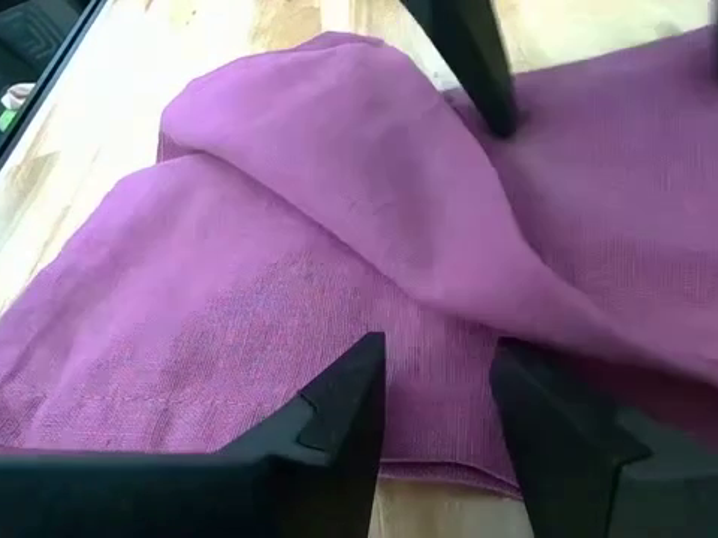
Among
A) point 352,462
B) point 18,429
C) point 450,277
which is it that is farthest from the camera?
point 18,429

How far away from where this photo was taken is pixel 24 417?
15.6 cm

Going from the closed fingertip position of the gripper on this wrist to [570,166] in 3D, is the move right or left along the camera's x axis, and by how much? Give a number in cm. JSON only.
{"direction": "right", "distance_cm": 4.1}

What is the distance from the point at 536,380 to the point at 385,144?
9.6 cm

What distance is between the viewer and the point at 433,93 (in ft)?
0.520

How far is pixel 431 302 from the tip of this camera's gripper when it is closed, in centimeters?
1.7

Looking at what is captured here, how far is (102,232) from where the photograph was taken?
188 millimetres

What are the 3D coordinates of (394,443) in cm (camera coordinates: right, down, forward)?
(0.8, 4.0, 10.9)

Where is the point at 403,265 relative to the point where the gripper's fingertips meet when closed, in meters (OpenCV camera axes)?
(-0.007, -0.020, 0.021)

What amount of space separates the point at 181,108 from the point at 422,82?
107 millimetres

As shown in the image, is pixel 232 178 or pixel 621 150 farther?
pixel 232 178

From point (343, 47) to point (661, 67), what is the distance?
112 mm

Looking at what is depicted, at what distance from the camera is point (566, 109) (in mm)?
144

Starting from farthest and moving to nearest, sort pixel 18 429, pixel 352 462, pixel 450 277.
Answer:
pixel 18 429, pixel 450 277, pixel 352 462

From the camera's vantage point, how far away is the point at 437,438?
10.7 centimetres

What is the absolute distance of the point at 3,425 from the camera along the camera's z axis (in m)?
0.155

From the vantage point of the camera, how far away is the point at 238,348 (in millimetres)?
140

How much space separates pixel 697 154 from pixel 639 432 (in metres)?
0.093

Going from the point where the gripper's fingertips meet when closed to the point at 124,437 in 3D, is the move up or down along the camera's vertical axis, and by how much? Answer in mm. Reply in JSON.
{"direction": "down", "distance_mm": 27}

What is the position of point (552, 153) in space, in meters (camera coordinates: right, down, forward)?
(0.057, -0.034, 0.138)

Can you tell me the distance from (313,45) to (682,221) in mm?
164

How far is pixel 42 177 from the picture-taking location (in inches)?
10.53

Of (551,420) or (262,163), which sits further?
(262,163)

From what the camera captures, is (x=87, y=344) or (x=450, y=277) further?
(x=87, y=344)

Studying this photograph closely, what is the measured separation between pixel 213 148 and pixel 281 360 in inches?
3.70

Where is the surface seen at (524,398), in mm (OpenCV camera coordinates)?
(30, 23, 84)

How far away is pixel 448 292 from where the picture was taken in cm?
11.9
